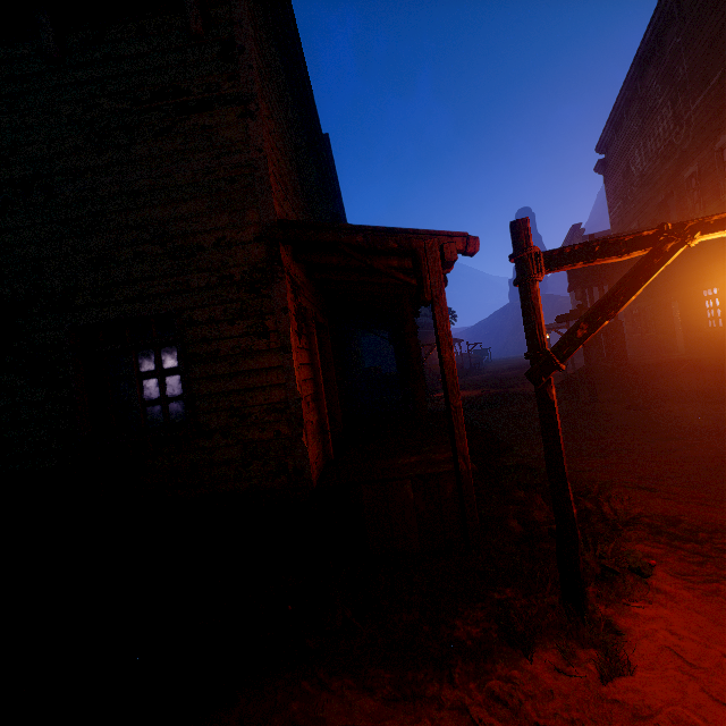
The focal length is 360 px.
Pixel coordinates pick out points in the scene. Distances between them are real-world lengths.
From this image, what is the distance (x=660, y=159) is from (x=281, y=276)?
57.4 feet

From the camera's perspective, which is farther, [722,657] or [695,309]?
[695,309]

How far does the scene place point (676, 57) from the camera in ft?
39.9

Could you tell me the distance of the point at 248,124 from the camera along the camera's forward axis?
4332 mm

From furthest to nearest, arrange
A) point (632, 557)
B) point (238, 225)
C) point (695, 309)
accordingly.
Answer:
1. point (695, 309)
2. point (238, 225)
3. point (632, 557)

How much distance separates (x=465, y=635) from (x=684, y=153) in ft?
55.4

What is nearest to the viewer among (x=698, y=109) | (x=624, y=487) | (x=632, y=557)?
(x=632, y=557)

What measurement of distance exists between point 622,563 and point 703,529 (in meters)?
1.39

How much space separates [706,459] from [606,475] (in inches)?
69.6

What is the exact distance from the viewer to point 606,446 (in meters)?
7.54

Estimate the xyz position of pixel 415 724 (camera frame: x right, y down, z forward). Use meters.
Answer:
(0.34, 2.34, 2.35)

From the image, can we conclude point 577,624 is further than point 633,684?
Yes

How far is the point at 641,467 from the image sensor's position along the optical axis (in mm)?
6105

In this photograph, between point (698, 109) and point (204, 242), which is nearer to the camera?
point (204, 242)

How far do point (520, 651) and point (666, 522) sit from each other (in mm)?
2888

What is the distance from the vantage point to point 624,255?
275 centimetres

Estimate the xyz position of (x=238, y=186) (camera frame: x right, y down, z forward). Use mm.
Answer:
(-1492, -2118, 4359)

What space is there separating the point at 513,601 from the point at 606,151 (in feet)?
82.0

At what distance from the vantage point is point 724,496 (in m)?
4.78

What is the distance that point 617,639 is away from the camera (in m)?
2.79

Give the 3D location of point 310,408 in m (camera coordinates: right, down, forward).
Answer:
(-0.70, 0.61, 4.85)

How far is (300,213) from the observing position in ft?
21.3

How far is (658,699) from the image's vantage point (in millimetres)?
2316
